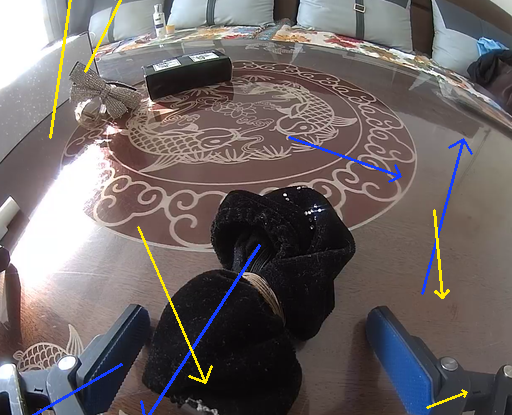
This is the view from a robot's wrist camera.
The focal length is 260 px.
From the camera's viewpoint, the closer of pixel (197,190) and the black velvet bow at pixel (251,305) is the black velvet bow at pixel (251,305).
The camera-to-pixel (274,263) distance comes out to four inches.
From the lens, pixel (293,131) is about eight inches away.
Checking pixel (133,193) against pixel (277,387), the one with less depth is pixel (277,387).
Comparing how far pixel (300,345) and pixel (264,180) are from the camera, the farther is pixel (264,180).
